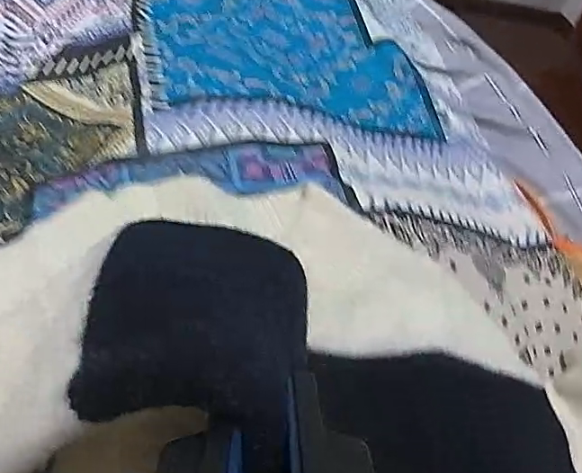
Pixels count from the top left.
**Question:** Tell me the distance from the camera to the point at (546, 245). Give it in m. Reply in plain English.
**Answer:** From the lens, the point at (546, 245) is about 0.433 m away.

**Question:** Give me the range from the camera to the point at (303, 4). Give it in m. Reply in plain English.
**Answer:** In camera coordinates, the point at (303, 4) has a depth of 0.538 m.

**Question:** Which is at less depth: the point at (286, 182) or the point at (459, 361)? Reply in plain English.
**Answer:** Comparing the point at (286, 182) and the point at (459, 361), the smaller distance from the camera belongs to the point at (459, 361).

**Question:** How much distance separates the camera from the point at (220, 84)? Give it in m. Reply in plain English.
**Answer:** The distance between the lens and the point at (220, 84) is 0.394 m.

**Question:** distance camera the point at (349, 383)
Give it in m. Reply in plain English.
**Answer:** Along the camera's viewing axis, the point at (349, 383) is 0.255 m out.

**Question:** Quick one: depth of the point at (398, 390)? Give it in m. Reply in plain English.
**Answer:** Along the camera's viewing axis, the point at (398, 390) is 0.262 m out.

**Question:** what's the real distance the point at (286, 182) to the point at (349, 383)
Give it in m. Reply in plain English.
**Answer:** The point at (349, 383) lies at a distance from the point at (286, 182) of about 0.144 m.

